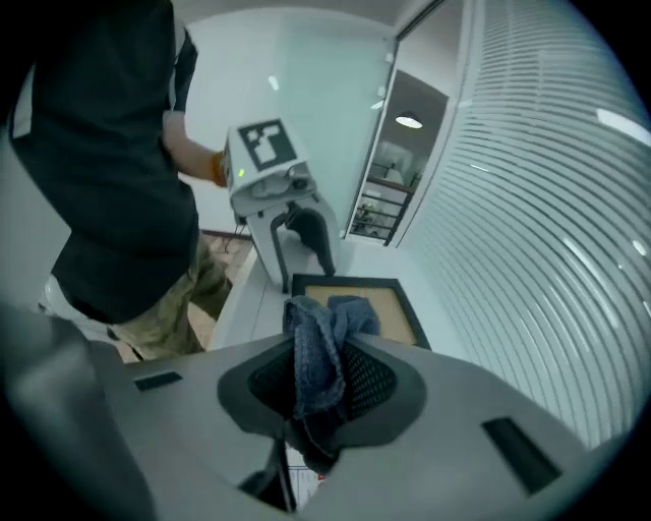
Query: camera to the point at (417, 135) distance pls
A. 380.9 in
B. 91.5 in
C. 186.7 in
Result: B. 91.5 in
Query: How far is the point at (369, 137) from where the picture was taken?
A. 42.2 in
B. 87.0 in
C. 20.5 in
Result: A. 42.2 in
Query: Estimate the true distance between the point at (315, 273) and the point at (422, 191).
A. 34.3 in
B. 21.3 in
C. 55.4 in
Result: B. 21.3 in
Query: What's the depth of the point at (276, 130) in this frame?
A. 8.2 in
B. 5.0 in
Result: B. 5.0 in
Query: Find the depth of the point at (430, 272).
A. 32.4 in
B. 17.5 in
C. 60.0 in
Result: B. 17.5 in
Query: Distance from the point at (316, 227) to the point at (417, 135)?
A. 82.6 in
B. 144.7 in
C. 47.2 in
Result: B. 144.7 in
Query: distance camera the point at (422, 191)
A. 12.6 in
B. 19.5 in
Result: B. 19.5 in
